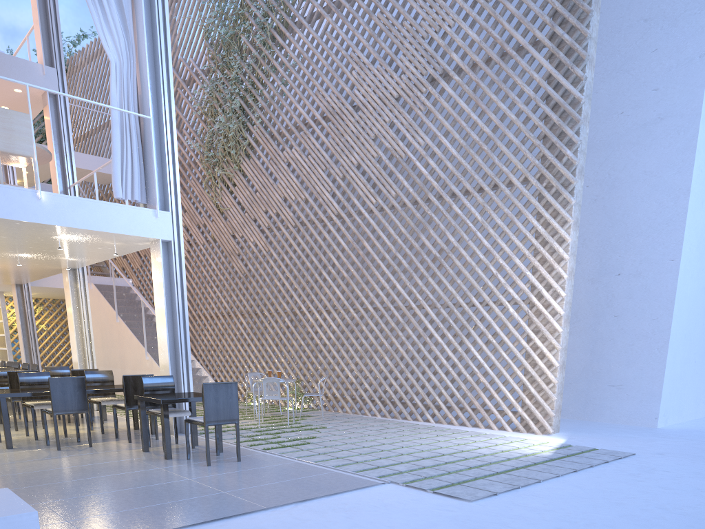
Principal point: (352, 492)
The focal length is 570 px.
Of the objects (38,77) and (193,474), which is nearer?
(193,474)

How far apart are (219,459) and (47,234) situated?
180cm

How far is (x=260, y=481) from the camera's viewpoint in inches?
100

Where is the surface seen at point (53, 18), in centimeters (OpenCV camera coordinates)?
(-235, -372, 445)

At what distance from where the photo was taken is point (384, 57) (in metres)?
4.31

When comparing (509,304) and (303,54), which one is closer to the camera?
(509,304)

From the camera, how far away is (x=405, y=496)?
2338mm

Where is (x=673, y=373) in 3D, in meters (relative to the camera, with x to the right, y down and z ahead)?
(2.48, -0.92, 4.37)

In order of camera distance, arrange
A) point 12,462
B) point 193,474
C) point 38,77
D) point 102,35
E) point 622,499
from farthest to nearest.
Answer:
point 38,77, point 102,35, point 12,462, point 193,474, point 622,499

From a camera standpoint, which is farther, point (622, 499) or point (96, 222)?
point (96, 222)

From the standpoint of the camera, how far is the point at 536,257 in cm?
383

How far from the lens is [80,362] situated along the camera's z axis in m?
5.12

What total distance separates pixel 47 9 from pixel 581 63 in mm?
4090

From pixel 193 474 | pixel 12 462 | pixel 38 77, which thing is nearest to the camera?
pixel 193 474

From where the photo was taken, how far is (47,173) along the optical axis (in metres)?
6.76

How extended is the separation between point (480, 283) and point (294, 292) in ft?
5.73

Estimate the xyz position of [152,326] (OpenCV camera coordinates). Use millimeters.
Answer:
(-2374, -1972, 6724)

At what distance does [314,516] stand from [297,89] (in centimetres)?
450

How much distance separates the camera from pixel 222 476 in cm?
264

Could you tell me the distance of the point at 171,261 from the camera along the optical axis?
3607 millimetres

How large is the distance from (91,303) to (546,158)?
5.41m

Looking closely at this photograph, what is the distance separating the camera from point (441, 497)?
233cm

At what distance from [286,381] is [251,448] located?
39.9 inches
